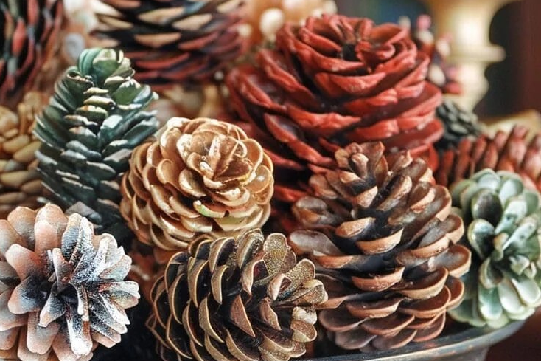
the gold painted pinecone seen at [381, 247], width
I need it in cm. About 5.9 cm
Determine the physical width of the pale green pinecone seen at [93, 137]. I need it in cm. About 4.1 cm
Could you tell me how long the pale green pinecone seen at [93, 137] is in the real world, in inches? About 2.6 in
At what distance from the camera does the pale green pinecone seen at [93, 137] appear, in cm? About 68.7 cm
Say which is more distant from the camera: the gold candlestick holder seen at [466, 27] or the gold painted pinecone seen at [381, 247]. The gold candlestick holder
